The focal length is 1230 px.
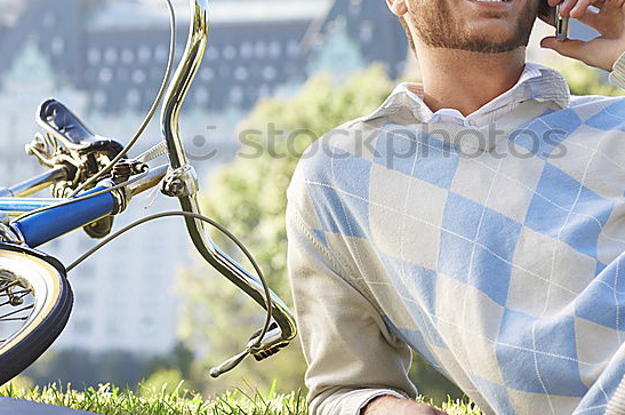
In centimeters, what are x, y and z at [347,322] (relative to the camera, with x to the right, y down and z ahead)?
(8, 25, 269)

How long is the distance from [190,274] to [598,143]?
2423cm

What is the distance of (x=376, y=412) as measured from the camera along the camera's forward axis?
97.0 inches

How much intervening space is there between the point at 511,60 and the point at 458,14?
16cm

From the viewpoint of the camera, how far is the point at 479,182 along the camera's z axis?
2.54 meters

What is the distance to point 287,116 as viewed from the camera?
20059 mm

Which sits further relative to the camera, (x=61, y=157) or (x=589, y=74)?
(x=589, y=74)

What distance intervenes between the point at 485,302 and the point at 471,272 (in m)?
0.07

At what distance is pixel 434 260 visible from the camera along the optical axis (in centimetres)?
253

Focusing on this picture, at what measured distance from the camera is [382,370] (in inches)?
105

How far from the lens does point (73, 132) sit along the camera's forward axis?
110 inches

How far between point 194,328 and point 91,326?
160ft

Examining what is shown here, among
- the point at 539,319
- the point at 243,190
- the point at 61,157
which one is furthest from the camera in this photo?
the point at 243,190

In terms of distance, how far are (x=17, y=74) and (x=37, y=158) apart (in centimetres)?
7317

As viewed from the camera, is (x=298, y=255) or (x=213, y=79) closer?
(x=298, y=255)

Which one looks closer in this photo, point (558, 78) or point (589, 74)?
point (558, 78)

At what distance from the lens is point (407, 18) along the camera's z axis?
2.92 meters

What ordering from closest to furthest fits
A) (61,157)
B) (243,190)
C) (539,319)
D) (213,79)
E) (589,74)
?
(539,319)
(61,157)
(589,74)
(243,190)
(213,79)

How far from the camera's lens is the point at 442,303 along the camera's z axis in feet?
8.22

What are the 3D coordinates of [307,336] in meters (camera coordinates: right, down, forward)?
(-0.01, 0.29, 2.78)

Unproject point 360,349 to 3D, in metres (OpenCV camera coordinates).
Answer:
(0.10, 0.30, 2.66)

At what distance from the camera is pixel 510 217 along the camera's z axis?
2472 millimetres

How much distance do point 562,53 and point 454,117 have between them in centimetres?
27
